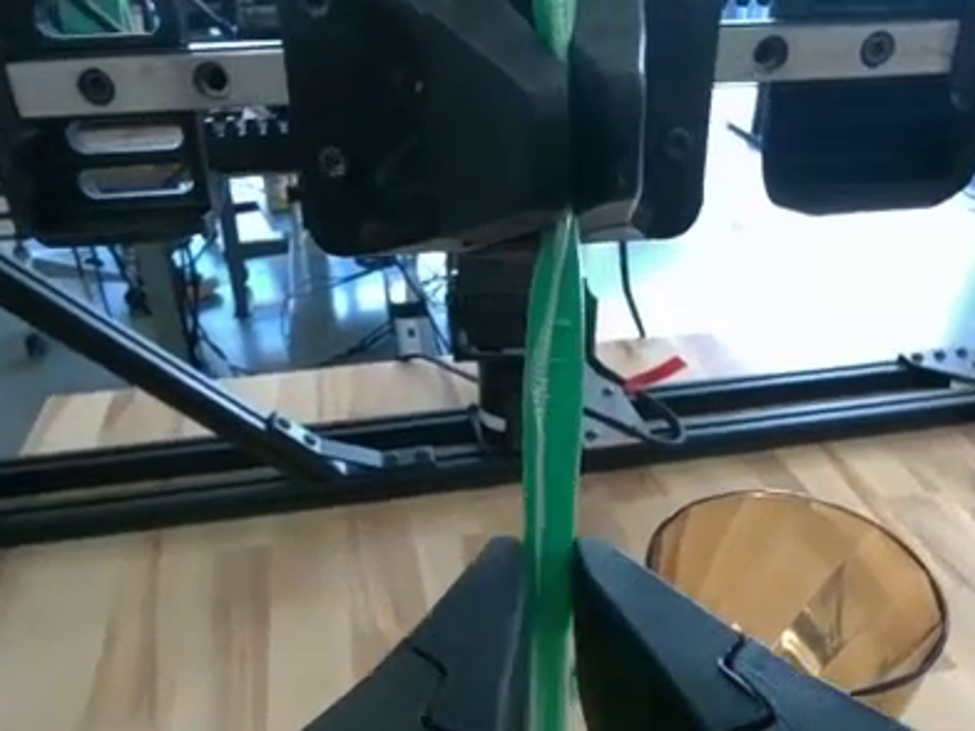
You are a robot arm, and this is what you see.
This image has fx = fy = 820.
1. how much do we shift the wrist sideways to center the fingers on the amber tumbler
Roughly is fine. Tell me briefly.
That's 98 mm right.
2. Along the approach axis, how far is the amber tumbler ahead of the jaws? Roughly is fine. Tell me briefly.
The amber tumbler: 160 mm.
